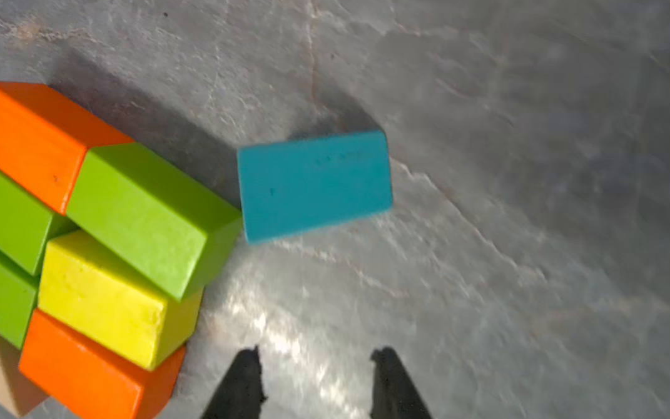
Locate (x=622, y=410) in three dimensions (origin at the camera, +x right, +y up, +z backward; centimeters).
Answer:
(9.7, -6.2, -16.1)

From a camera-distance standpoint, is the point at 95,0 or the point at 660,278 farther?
the point at 95,0

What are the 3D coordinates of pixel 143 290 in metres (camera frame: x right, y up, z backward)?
(-0.073, -0.028, -0.161)

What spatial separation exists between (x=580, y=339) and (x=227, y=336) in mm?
136

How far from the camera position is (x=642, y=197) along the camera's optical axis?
14.5 cm

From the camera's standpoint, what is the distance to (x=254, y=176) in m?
0.14

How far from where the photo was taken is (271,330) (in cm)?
18.6

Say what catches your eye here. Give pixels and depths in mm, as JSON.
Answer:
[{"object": "green brick", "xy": [156, 221], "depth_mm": 154}]

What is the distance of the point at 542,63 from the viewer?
143 mm

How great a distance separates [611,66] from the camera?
139mm

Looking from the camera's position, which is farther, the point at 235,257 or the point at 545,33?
the point at 235,257

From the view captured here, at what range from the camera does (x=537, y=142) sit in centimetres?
14.8

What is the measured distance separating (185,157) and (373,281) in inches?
3.67

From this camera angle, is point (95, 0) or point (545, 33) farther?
point (95, 0)

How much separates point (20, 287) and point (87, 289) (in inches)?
1.40

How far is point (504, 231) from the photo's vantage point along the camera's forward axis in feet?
0.52

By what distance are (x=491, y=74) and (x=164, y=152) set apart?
0.451ft

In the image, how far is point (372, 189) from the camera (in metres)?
0.16
